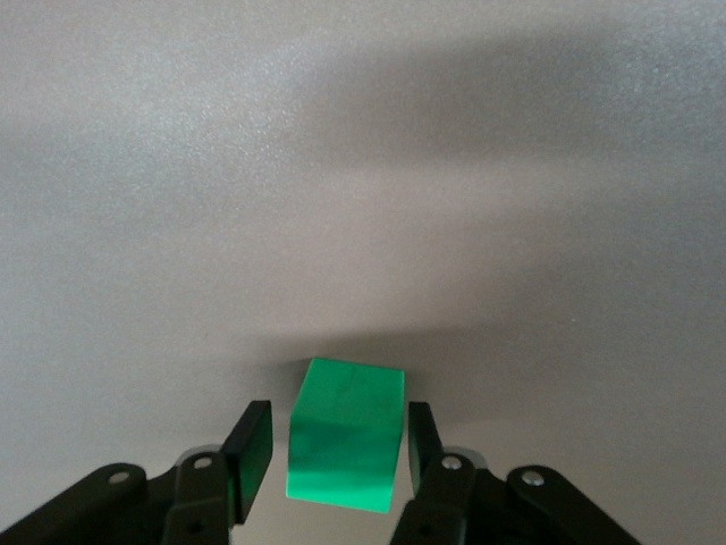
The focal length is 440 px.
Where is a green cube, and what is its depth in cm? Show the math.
Pixel: (344, 438)
Opposite edges: (334, 504), (356, 363)
Size in pixels = √((356 - 334)² + (504 - 363)²) = 143 px
Physical size ≈ 4.7 cm
Depth = focal length · physical size / size in pixels = 440 · 4.7 / 143 = 14.5 cm
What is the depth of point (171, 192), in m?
0.150
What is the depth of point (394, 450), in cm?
13.3
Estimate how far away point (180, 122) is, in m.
0.142
